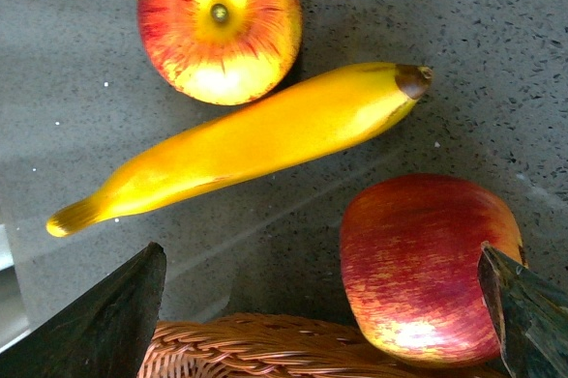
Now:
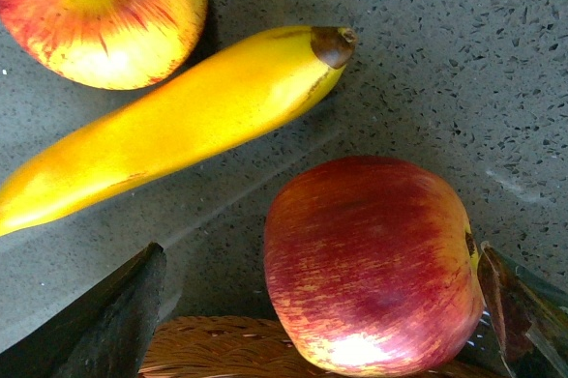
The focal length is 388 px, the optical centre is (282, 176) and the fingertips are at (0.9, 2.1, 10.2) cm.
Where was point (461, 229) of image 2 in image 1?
[515, 241]
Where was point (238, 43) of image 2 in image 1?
[329, 73]
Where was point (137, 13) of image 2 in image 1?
[252, 44]
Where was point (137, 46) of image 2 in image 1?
[248, 71]
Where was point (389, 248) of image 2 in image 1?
[454, 247]
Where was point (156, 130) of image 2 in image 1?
[246, 140]
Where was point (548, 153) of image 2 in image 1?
out of view
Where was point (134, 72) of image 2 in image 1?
[241, 91]
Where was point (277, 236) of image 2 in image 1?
[356, 232]
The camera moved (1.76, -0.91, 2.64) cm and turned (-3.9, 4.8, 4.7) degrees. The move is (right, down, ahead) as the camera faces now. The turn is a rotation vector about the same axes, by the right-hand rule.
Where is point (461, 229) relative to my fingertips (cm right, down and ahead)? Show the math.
Same point in image 1: (515, 241)
Lens distortion: small
Corrected for the turn = (515, 241) rotated by (3.9, -4.8, -4.7) degrees = (475, 195)
Parallax in y = 195 - 229 = -34 px
Pixels from centre = 195 - 176 = 19 px
Depth = (focal length · move down - pixels from centre · move ahead) / parallax = (388 · (-0.91) - 19 · 2.64) / (-34) = (-353.08 - 50.16) / (-34) = -403.24 / (-34) = 11.9 cm
Right of the camera = (x - centre x) · depth / focal length = (461 - 282) · 11.9 / 388 = 5.5 cm
Down from the camera = (y - centre y) · depth / focal length = (229 - 176) · 11.9 / 388 = 1.6 cm
From the fingertips = (right, down, depth) - fingertips = (5.5, 1.6, 11.9) - (0.9, 2.1, 10.2) = (4.6, -0.5, 1.7) cm
Between the fingers? no
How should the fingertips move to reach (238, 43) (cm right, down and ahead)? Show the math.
Same point in image 1: (329, 73)
Lens distortion: small
Corrected for the turn = (329, 73) rotated by (3.9, -4.8, -4.7) degrees = (287, 43)
Parallax in x = 287 - 238 = 49 px
Pixels from centre = 287 - 282 = 5 px
Depth = (focal length · move right - pixels from centre · move ahead) / parallax = (388 · 1.76 - 5 · 2.64) / 49 = (682.88 - 13.2) / 49 = 669.68 / 49 = 13.7 cm
Right of the camera = (x - centre x) · depth / focal length = (238 - 282) · 13.7 / 388 = -1.6 cm
Down from the camera = (y - centre y) · depth / focal length = (43 - 176) · 13.7 / 388 = -4.7 cm
From the fingertips = (right, down, depth) - fingertips = (-1.6, -4.7, 13.7) - (0.9, 2.1, 10.2) = (-2.5, -6.8, 3.5) cm
Between the fingers? no
